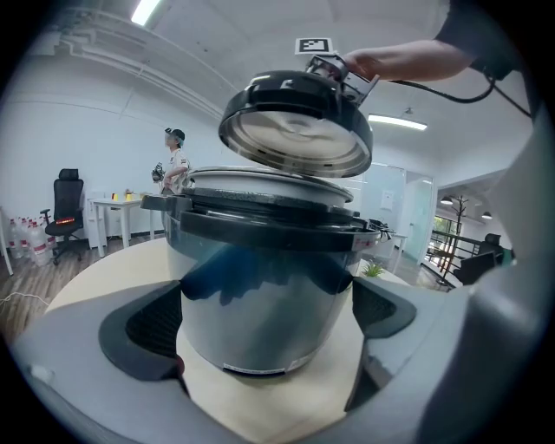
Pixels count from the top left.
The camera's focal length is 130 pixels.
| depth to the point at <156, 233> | 2.2 metres |
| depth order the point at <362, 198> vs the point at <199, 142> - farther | the point at <362, 198> |
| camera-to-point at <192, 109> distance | 2.2 metres |
